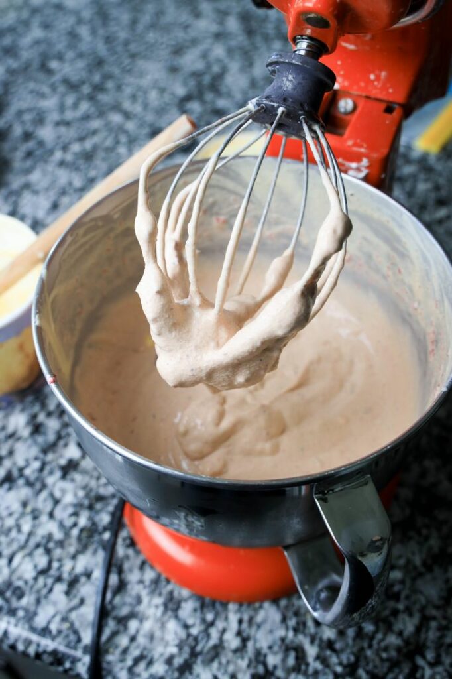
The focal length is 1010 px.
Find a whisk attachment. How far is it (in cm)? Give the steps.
Position in the image: (173, 243)
Edges: (192, 384), (303, 48)
Apparent span = √((303 − 192)² + (384 − 48)²) = 354 px
Actual span ≈ 17.8 cm
Distance from the camera = focal length × actual span / apparent span = 1010 × 17.8 / 354 = 50.8 cm
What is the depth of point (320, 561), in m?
0.55
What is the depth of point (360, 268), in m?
0.69
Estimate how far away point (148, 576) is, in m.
0.62
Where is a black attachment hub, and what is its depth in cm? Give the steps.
Position in the image: (293, 92)
Edges: (270, 125), (313, 58)
Apparent span = √((313 − 270)² + (125 − 58)²) = 80 px
Actual span ≈ 3.8 cm
Distance from the camera = focal length × actual span / apparent span = 1010 × 3.8 / 80 = 48.0 cm
